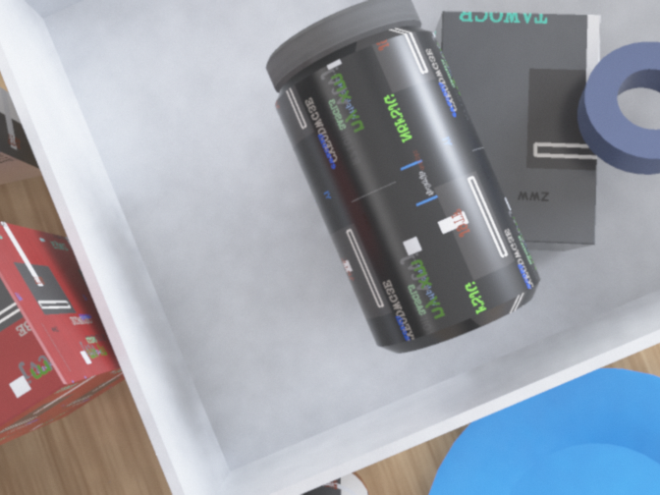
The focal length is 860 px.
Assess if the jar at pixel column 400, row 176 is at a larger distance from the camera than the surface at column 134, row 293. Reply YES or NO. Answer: NO
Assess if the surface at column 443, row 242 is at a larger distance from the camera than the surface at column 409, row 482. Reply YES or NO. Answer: NO
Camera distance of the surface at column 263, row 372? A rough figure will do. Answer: 493 mm
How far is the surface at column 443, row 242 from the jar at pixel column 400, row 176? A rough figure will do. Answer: 33 mm
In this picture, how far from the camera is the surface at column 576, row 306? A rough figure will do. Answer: 494 mm
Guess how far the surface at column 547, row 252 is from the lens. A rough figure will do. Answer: 496 mm
